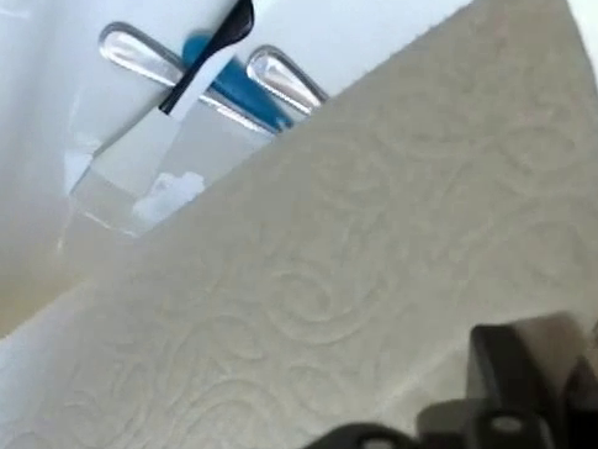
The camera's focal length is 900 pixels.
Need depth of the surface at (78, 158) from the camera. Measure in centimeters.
~57.0 cm
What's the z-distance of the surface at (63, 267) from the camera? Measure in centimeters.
~60.3 cm
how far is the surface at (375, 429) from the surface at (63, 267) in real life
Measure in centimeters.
~50.9 cm
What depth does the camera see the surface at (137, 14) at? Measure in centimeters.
~53.1 cm
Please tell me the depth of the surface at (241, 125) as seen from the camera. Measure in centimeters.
~56.6 cm
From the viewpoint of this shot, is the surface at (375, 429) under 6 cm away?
No
